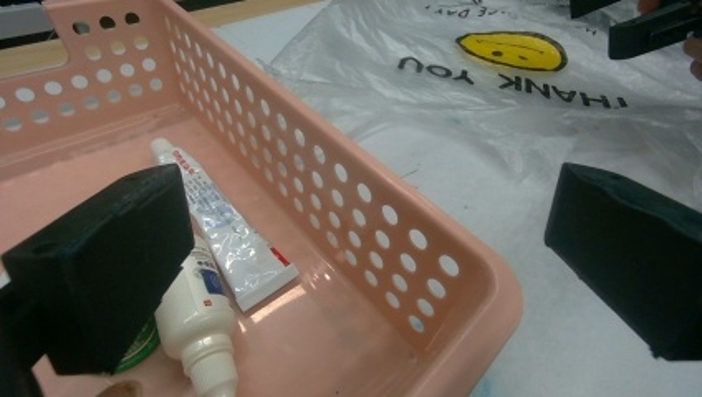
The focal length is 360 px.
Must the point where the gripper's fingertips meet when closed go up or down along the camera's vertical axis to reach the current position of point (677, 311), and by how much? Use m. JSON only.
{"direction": "down", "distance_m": 0.023}

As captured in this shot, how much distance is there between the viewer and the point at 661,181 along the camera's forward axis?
10.85 inches

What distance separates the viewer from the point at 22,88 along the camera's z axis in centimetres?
22.0

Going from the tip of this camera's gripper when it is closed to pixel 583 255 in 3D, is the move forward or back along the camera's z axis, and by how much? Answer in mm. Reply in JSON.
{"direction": "back", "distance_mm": 33}

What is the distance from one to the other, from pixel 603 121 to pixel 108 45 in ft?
1.324

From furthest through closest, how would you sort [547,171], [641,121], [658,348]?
1. [641,121]
2. [547,171]
3. [658,348]

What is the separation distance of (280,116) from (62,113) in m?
0.173

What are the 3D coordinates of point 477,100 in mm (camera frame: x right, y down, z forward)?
(116, -92, 331)

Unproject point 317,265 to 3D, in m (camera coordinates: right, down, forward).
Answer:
(-0.019, 0.037, 0.202)

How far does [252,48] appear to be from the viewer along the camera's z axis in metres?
0.367

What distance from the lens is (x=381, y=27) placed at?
16.06 inches

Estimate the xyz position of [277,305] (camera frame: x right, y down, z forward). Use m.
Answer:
(-0.038, 0.055, 0.185)

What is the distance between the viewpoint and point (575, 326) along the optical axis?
0.628 feet

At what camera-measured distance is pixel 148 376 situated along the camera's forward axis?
0.159 m

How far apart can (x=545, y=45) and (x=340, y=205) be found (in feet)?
1.295

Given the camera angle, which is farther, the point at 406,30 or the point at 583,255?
the point at 406,30

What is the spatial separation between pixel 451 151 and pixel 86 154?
10.32 inches

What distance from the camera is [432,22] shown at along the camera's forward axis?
433 mm

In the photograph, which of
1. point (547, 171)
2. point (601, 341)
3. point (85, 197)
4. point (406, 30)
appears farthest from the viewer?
point (406, 30)

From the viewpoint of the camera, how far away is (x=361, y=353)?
17.2cm

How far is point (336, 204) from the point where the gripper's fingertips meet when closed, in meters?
0.064

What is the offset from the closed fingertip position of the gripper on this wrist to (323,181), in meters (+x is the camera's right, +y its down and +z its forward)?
(-0.018, -0.004, 0.063)

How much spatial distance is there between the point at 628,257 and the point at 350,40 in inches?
14.49

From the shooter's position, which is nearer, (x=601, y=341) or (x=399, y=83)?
(x=601, y=341)

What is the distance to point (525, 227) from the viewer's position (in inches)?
9.26

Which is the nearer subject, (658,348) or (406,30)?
(658,348)

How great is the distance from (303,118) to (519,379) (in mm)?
160
